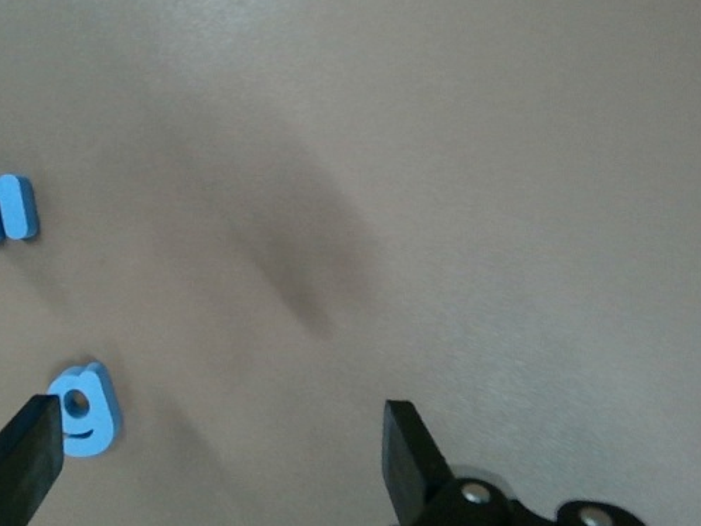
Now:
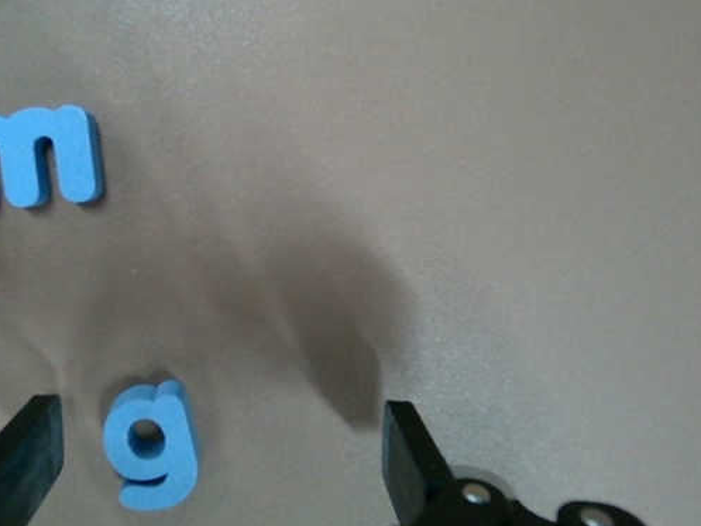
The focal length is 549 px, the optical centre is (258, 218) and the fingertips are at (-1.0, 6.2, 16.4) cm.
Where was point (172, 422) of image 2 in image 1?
[92, 391]
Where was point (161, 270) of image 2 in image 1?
[82, 282]
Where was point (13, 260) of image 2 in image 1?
out of view
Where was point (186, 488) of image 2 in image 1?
[107, 440]
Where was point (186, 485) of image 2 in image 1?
[107, 438]
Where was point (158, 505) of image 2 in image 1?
[88, 452]
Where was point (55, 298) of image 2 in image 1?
[13, 306]
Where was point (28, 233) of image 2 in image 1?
out of view
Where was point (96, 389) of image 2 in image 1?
[45, 370]
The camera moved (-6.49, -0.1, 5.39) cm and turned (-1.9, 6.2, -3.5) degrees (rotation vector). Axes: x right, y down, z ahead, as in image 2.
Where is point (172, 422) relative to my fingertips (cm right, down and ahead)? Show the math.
Match in image 1: (92, 391)
Lens distortion: small
Without the rotation = (92, 391) rotated by (1.9, -6.2, 3.5) degrees = (17, 365)
Shift in x = 17 - 172 = -155 px
Pixels from centre = 17 - 258 = -241 px
Depth = (focal length * move right - pixels from centre * move ahead) / shift = (549 * (-6.49) - (-241) * 5.39) / (-155) = (-3563.01 - (-1298.99)) / (-155) = -2264.02 / (-155) = 14.6 cm
Right of the camera = (x - centre x) * depth / focal length = (172 - 258) * 14.6 / 549 = -2.3 cm
Down from the camera = (y - centre y) * depth / focal length = (422 - 218) * 14.6 / 549 = 5.4 cm
From the fingertips = (right, down, depth) - fingertips = (-2.3, 5.4, 14.6) - (-1.0, 6.2, 16.4) = (-1.3, -0.8, -1.8) cm
Would closing now pinch that exact spot? yes
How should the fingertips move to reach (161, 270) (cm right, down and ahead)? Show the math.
Match in image 1: (82, 282)
Lens distortion: small
Without the rotation = (82, 282) rotated by (1.9, -6.2, 3.5) degrees = (11, 253)
Shift in x = 11 - 161 = -150 px
Pixels from centre = 11 - 258 = -247 px
Depth = (focal length * move right - pixels from centre * move ahead) / shift = (549 * (-6.49) - (-247) * 5.39) / (-150) = (-3563.01 - (-1331.33)) / (-150) = -2231.68 / (-150) = 14.9 cm
Right of the camera = (x - centre x) * depth / focal length = (161 - 258) * 14.9 / 549 = -2.6 cm
Down from the camera = (y - centre y) * depth / focal length = (270 - 218) * 14.9 / 549 = 1.4 cm
From the fingertips = (right, down, depth) - fingertips = (-2.6, 1.4, 14.9) - (-1.0, 6.2, 16.4) = (-1.6, -4.8, -1.5) cm
Would closing now pinch that exact spot? no
